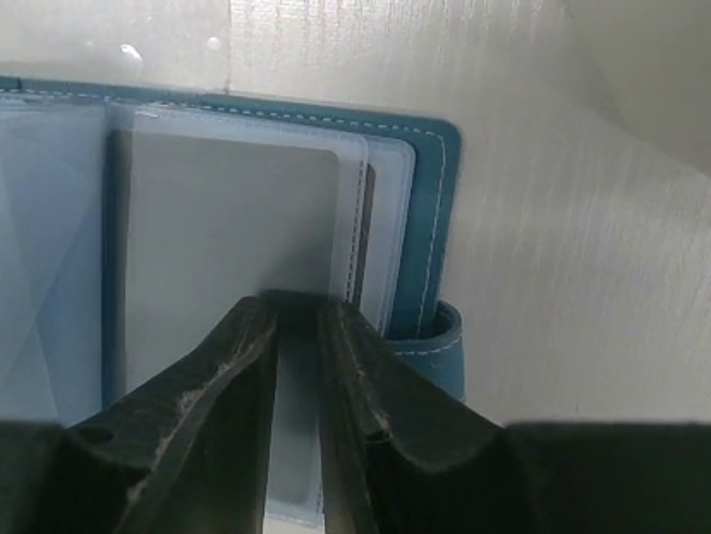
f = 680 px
Prompt: what is distance of the surface at (117,79) to the camera
A) 0.051 metres
B) 0.151 metres
C) 0.105 metres
D) 0.073 metres
Response: B)

Prompt: How far into the scene is the surface at (139,438), counting from the camera?
A) 0.037 metres
B) 0.072 metres
C) 0.270 metres
D) 0.140 metres
Response: B)

Prompt: Checking: how far is the surface at (35,318) from my camera right now?
A) 0.377 metres
B) 0.234 metres
C) 0.146 metres
Response: C)

Prompt: How far would I have to move to get from the surface at (35,318) to the surface at (390,356) in a straight line?
A) 0.170 metres
B) 0.661 metres
C) 0.335 metres
D) 0.086 metres
Response: D)

Prompt: What depth does the camera see the surface at (646,291) at?
A) 0.744 metres
B) 0.343 metres
C) 0.158 metres
D) 1.615 metres
Response: C)

